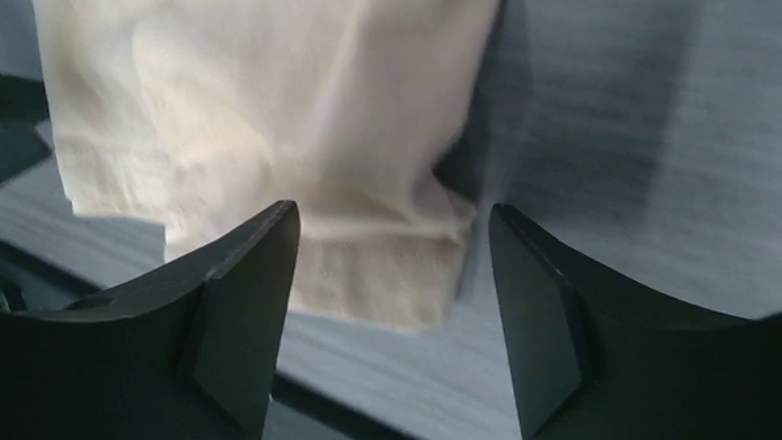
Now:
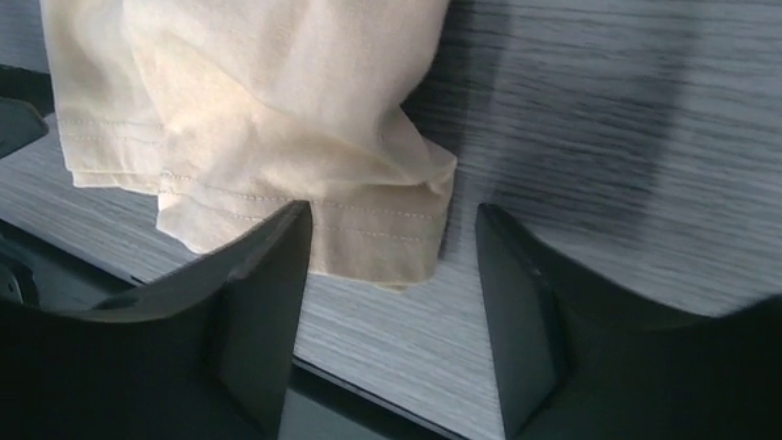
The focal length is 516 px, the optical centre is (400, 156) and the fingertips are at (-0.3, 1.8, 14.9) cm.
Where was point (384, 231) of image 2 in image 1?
[403, 276]
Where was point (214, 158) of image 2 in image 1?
[225, 196]
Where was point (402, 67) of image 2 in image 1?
[430, 132]
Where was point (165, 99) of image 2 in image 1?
[174, 135]
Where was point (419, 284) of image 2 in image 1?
[435, 326]
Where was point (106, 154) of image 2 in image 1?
[108, 183]
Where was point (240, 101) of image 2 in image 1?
[255, 145]
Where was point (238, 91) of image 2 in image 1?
[253, 135]
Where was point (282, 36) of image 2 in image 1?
[305, 89]
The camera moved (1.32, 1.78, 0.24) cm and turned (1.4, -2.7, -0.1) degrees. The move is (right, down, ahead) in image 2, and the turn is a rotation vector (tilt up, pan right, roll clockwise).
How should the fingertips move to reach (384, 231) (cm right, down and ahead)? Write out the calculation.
In image 1: (403, 276)
Lens distortion: small
With the camera's turn undone = (403, 276) rotated by (-1.4, 2.7, 0.1) degrees = (427, 290)
Parallax in y = 290 − 231 = 59 px
Pixels from centre = 290 − 156 = 134 px
Depth = (focal length × move down − pixels from centre × move ahead) ÷ parallax = (516 × 1.78 − 134 × 0.24) ÷ 59 = (918.48 − 32.16) ÷ 59 = 886.32 ÷ 59 = 15.0 cm
Right of the camera = (x − centre x) × depth ÷ focal length = (384 − 400) × 15.0 ÷ 516 = -0.5 cm
Down from the camera = (y − centre y) × depth ÷ focal length = (231 − 156) × 15.0 ÷ 516 = 2.2 cm
From the fingertips = (right, down, depth) − fingertips = (-0.5, 2.2, 15.0) − (-0.3, 1.8, 14.9) = (-0.2, 0.4, 0.1) cm
Between the fingers? yes
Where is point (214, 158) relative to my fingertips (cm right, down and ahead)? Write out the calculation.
In image 1: (225, 196)
Lens distortion: small
With the camera's turn undone = (225, 196) rotated by (-1.4, 2.7, 0.1) degrees = (251, 208)
Parallax in y = 208 − 158 = 50 px
Pixels from centre = 208 − 156 = 52 px
Depth = (focal length × move down − pixels from centre × move ahead) ÷ parallax = (516 × 1.78 − 52 × 0.24) ÷ 50 = (918.48 − 12.48) ÷ 50 = 906 ÷ 50 = 18.1 cm
Right of the camera = (x − centre x) × depth ÷ focal length = (214 − 400) × 18.1 ÷ 516 = -6.5 cm
Down from the camera = (y − centre y) × depth ÷ focal length = (158 − 156) × 18.1 ÷ 516 = 0.1 cm
From the fingertips = (right, down, depth) − fingertips = (-6.5, 0.1, 18.1) − (-0.3, 1.8, 14.9) = (-6.2, -1.7, 3.2) cm
Between the fingers? no
